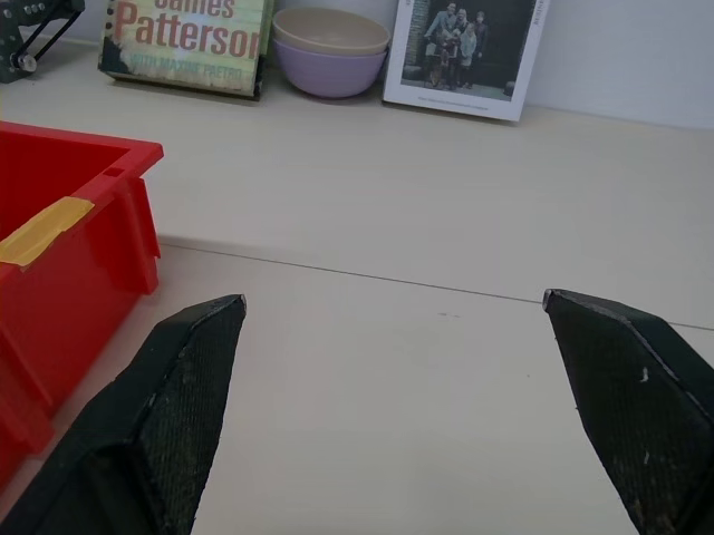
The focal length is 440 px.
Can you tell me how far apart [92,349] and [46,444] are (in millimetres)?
46

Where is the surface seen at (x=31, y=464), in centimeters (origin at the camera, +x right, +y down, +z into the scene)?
(-12.5, 7.7, 16.9)

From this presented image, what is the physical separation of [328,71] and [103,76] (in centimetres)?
26.4

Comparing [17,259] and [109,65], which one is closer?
[17,259]

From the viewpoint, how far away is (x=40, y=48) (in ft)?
1.623

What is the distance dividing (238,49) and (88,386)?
1.307 feet

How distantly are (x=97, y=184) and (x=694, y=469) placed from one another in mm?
207

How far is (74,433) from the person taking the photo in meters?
0.057

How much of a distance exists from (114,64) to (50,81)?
73 millimetres

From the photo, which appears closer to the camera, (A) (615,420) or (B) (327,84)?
(A) (615,420)

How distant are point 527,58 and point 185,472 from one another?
0.590 m

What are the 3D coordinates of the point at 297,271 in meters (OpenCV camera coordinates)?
(-0.035, 0.003, 0.282)

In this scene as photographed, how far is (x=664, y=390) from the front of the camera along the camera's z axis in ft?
0.214

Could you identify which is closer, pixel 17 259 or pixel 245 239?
pixel 17 259

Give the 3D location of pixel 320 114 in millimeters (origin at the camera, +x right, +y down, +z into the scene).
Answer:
(-35, -174, 499)

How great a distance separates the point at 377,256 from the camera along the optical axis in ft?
0.991

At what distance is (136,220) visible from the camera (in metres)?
0.204

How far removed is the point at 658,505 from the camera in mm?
65

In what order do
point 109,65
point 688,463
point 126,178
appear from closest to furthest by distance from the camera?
point 688,463 → point 126,178 → point 109,65

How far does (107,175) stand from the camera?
0.628 ft

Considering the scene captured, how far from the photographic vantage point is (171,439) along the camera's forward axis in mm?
64

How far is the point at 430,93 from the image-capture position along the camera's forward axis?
1.764 ft

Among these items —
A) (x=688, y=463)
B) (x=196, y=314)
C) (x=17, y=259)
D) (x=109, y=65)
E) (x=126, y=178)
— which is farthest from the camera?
(x=109, y=65)
